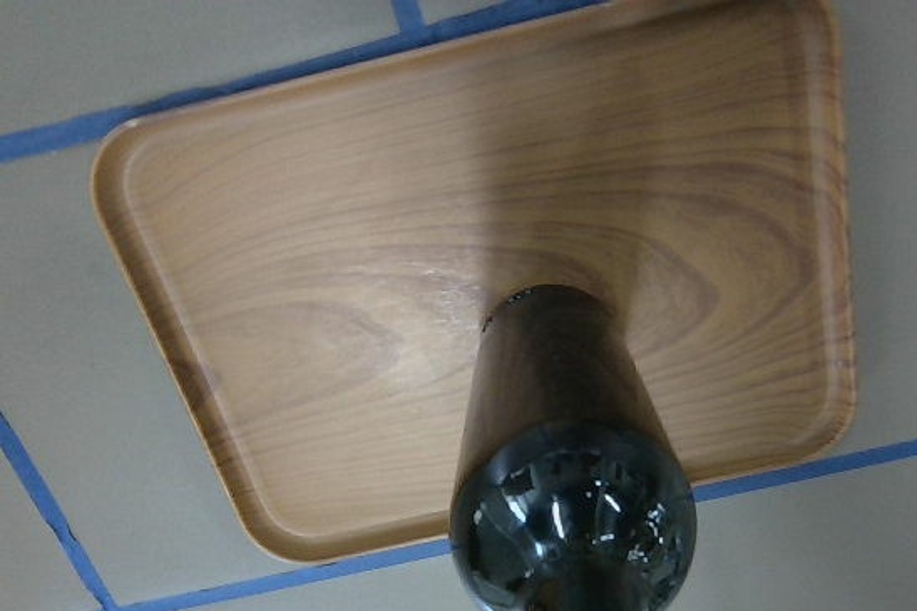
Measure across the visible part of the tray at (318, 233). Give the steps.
Actual size ≈ 31.1 cm
Edge pixels: (160, 346), (844, 203)
Size in pixels = sqrt((844 - 160)^2 + (346 - 203)^2) = 699 px
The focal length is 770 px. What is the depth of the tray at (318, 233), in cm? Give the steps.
Distance from the camera = focal length * actual size / size in pixels = 770 * 31.1 / 699 = 34.3 cm
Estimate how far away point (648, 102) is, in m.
0.317
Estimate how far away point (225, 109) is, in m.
0.311
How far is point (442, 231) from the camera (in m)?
0.336
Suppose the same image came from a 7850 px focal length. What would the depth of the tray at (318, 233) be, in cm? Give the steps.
Distance from the camera = focal length * actual size / size in pixels = 7850 * 31.1 / 699 = 349.3 cm
